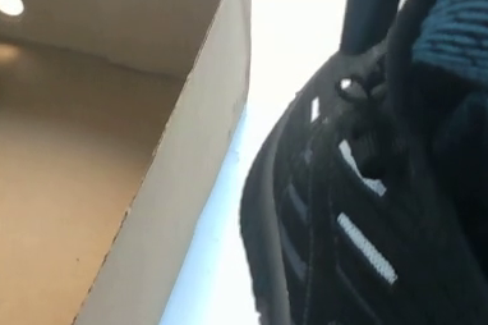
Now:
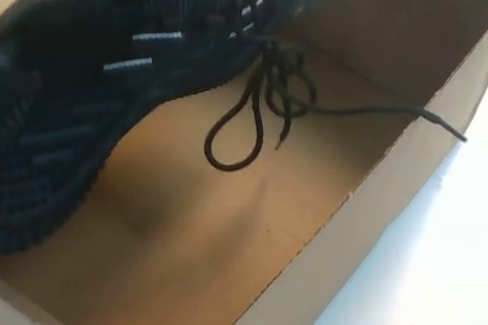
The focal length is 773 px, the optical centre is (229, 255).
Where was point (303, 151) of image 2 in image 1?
[91, 165]
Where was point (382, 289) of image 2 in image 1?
[210, 283]
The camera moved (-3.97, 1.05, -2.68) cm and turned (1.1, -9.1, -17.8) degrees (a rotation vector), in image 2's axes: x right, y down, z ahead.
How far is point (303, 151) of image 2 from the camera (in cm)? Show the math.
In image 1: (91, 165)
Lens distortion: small
Without the rotation = (91, 165) rotated by (-1.1, 9.1, 17.8) degrees = (245, 162)
Parallax in x = 245 - 303 = -58 px
Pixels from centre = 245 - 229 = 16 px
Depth = (focal length · move right - pixels from centre · move ahead) / parallax = (773 · (-3.97) - 16 · (-2.68)) / (-58) = (-3068.81 - (-42.88)) / (-58) = -3025.93 / (-58) = 52.2 cm
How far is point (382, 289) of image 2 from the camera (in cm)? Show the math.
In image 1: (210, 283)
Lens distortion: small
Without the rotation = (210, 283) rotated by (-1.1, 9.1, 17.8) degrees = (321, 310)
Parallax in x = 321 - 382 = -61 px
Pixels from centre = 321 - 229 = 92 px
Depth = (focal length · move right - pixels from centre · move ahead) / parallax = (773 · (-3.97) - 92 · (-2.68)) / (-61) = (-3068.81 - (-246.56)) / (-61) = -2822.25 / (-61) = 46.3 cm
